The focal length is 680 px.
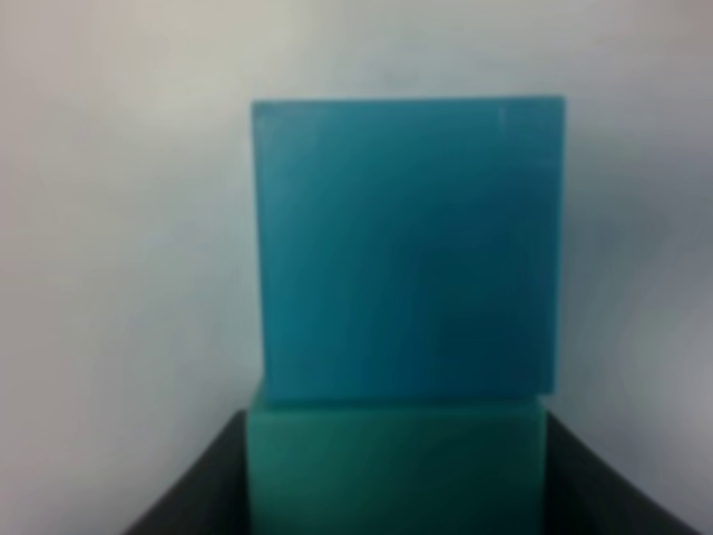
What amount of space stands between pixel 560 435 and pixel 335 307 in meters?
0.05

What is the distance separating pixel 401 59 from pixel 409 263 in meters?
0.05

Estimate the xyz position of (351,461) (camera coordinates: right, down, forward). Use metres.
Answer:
(-0.001, 0.028, 0.098)

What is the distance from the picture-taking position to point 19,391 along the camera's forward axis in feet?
0.42

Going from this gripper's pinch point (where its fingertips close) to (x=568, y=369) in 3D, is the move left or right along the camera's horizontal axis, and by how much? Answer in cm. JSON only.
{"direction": "right", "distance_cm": 3.9}

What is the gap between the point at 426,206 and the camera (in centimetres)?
9.1

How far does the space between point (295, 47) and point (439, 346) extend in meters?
0.06

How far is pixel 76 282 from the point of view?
12.5 cm

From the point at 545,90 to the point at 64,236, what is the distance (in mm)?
91

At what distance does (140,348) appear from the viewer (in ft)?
0.42

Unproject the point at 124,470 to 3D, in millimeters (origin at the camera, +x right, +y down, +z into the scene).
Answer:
(-33, 28, 95)

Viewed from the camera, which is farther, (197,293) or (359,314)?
(197,293)

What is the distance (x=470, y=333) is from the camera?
0.312ft

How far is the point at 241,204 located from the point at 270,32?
30 mm

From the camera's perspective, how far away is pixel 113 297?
4.96 inches

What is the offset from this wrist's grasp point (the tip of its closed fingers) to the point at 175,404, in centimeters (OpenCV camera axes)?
(-3.8, -0.4, 1.1)

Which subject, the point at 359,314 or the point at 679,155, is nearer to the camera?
the point at 359,314

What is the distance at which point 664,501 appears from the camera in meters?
0.10

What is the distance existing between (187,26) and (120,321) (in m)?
0.05

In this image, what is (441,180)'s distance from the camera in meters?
0.09

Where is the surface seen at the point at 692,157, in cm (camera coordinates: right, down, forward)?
(6.2, -2.1, 12.8)

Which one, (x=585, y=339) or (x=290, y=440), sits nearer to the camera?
(x=290, y=440)

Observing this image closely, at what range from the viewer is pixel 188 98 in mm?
120

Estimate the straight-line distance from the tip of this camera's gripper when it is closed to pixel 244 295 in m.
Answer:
0.04
